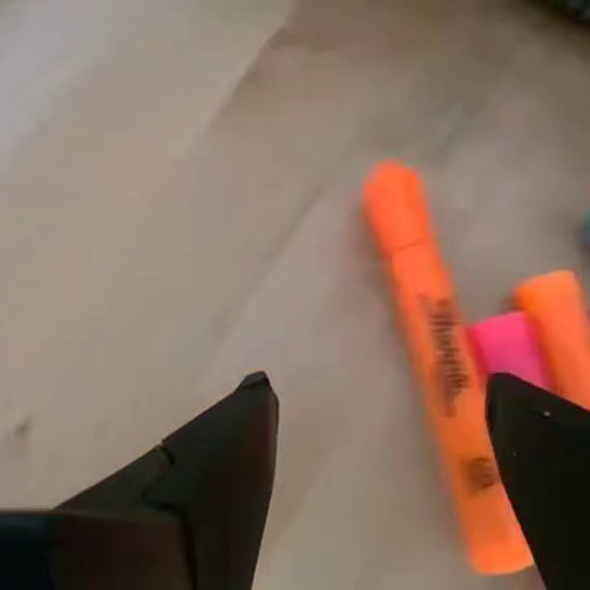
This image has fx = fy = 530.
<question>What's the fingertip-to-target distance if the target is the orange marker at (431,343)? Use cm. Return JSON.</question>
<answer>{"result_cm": 4.3}</answer>
